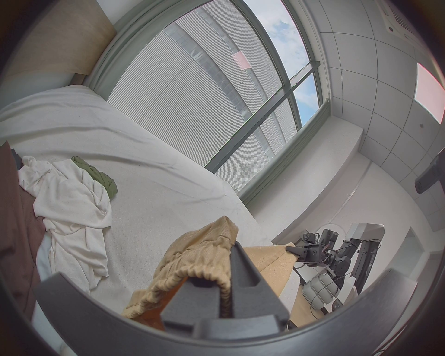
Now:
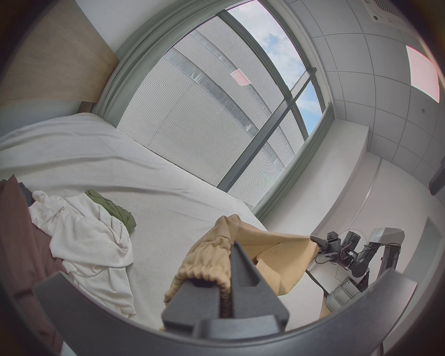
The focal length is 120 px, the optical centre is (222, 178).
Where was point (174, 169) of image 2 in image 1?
[162, 145]
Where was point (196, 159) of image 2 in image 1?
[186, 137]
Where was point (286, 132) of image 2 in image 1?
[280, 120]
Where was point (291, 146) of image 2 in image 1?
[283, 134]
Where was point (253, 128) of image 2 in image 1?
[248, 114]
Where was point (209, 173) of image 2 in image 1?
[197, 153]
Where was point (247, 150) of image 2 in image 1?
[238, 133]
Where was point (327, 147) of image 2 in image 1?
[319, 141]
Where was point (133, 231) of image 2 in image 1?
[114, 197]
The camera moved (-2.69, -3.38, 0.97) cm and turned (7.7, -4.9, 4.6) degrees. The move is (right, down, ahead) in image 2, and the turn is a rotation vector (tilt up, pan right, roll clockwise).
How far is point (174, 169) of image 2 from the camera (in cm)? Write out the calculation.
Same point in image 1: (162, 145)
Lens distortion: too large to triangulate
Estimated depth: about 95.1 cm
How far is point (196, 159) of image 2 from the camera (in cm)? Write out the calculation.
Same point in image 1: (186, 137)
Lens distortion: small
With the camera's turn undone = (186, 137) rotated by (-7.7, 4.9, -4.6) degrees = (196, 157)
Shift in y = 157 - 159 = -2 px, too small to triangulate
Estimated depth: about 128.0 cm
